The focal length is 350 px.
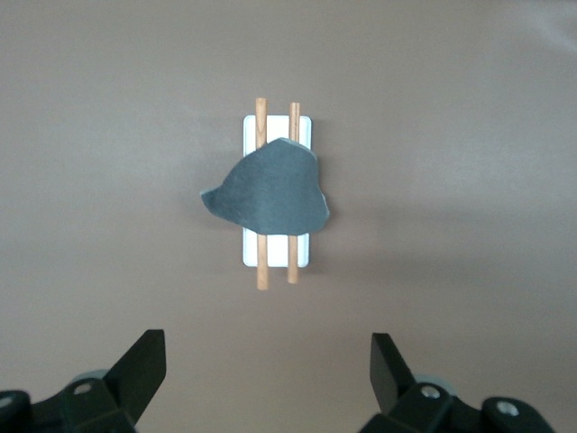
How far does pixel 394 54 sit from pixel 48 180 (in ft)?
1.942

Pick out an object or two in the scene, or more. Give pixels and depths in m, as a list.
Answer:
- rack (277, 250): 0.570 m
- towel (270, 189): 0.443 m

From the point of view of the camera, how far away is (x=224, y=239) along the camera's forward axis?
0.577m

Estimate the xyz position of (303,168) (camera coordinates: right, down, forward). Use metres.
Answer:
(0.016, -0.068, 0.457)

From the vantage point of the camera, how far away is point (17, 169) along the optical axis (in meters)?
0.563

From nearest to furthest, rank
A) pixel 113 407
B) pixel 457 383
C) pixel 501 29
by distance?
pixel 113 407, pixel 501 29, pixel 457 383

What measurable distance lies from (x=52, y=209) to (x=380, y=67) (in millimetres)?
578

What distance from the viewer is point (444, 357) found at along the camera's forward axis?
598mm

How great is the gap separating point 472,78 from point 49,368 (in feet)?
2.810

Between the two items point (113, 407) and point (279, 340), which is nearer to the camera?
point (113, 407)

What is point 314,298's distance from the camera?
1.928 feet

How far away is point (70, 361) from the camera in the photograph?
599mm

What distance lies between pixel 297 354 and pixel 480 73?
21.45 inches

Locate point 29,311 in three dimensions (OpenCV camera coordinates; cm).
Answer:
(-44.6, 15.5, 58.9)

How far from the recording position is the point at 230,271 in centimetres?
58.3

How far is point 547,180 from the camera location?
56.4 centimetres

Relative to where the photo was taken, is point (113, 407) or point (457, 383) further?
point (457, 383)

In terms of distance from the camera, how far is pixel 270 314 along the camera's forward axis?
591 millimetres
